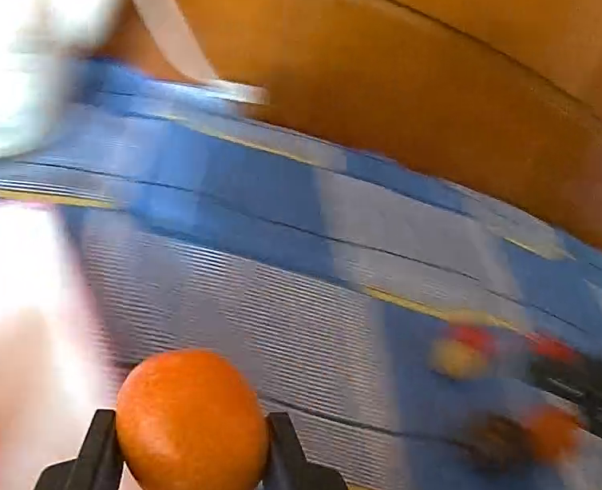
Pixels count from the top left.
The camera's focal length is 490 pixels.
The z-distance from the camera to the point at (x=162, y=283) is 268 mm.
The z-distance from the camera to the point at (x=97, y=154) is 341 mm.
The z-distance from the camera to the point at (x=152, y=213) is 310 mm.
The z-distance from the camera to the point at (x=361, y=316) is 323 mm.
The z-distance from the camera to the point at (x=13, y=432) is 170 mm.
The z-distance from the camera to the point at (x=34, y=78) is 271 mm.
